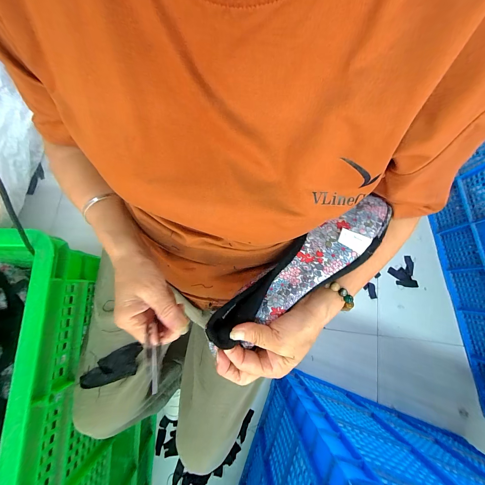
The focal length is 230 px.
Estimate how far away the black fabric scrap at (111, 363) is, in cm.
35.5
